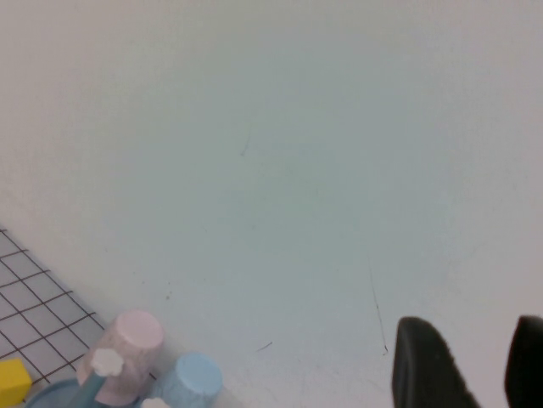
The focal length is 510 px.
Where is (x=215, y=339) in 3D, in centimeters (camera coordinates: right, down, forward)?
(-5.5, 14.3, 56.6)

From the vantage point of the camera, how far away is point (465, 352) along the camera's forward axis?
442 mm

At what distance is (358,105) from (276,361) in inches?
10.75

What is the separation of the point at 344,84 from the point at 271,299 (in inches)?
8.81

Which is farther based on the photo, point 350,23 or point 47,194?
point 47,194

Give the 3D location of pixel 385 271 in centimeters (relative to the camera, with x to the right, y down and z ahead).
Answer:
(10.8, 5.5, 46.1)

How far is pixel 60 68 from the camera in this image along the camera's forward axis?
58.8 cm

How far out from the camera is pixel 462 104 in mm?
403

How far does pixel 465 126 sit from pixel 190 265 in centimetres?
31.3

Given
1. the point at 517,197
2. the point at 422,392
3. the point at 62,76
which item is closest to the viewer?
the point at 422,392

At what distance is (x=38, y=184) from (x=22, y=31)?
18.3 cm

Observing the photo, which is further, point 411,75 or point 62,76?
point 62,76

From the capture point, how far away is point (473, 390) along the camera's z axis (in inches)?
17.59

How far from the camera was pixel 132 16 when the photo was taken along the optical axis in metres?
0.53

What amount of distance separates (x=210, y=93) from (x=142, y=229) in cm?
17.9

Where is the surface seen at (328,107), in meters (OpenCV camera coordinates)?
(0.056, -0.091, 0.454)

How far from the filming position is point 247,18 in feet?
1.55

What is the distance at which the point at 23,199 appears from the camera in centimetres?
66.4

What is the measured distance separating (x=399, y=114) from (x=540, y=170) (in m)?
0.11

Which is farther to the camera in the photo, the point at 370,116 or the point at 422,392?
the point at 370,116

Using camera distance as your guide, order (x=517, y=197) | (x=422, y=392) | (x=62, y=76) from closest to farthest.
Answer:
1. (x=422, y=392)
2. (x=517, y=197)
3. (x=62, y=76)

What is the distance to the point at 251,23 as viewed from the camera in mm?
471

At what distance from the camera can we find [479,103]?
1.304 ft
